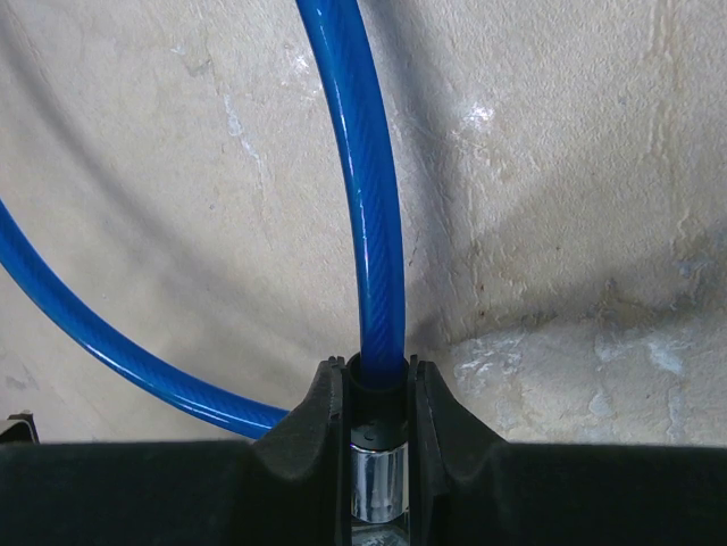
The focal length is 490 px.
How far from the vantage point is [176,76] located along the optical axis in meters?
0.160

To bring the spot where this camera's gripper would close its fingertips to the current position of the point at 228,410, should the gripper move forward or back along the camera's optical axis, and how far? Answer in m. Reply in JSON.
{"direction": "forward", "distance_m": 0.021}

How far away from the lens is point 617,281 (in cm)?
11.9

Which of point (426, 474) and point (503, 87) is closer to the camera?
point (426, 474)

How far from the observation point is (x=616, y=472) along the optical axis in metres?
0.032

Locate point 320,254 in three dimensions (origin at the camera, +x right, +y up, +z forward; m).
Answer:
(-0.014, 0.006, 0.166)

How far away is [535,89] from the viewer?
0.353 ft

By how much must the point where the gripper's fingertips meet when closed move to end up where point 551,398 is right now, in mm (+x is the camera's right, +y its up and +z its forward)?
(52, -1, 1)

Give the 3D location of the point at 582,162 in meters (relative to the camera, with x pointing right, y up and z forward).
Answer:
(0.050, 0.025, 0.110)

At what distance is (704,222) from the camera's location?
10.3 cm

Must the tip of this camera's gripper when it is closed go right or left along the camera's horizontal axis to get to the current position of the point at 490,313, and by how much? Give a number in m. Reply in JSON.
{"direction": "right", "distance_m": 0.032}

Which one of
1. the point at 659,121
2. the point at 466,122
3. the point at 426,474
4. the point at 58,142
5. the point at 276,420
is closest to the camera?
the point at 426,474

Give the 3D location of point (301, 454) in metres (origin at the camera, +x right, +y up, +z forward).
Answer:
(-0.011, -0.032, 0.088)

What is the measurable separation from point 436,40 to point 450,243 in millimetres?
53

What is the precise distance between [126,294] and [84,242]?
0.031m

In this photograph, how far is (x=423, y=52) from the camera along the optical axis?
0.116m

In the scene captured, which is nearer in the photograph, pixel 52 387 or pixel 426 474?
pixel 426 474

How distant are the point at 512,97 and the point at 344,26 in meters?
0.040

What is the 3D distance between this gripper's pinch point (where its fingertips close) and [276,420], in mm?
40

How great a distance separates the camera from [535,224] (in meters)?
0.123

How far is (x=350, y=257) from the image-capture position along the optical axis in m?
0.160

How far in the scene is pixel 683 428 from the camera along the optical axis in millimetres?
129

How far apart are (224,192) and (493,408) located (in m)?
0.118

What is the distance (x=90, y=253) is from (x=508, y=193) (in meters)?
0.207

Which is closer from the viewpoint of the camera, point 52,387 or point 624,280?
point 624,280

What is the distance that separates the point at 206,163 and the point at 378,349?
93 millimetres

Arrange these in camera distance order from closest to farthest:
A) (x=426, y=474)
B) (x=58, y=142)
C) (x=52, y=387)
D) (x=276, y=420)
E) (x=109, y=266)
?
(x=426, y=474) → (x=276, y=420) → (x=58, y=142) → (x=109, y=266) → (x=52, y=387)
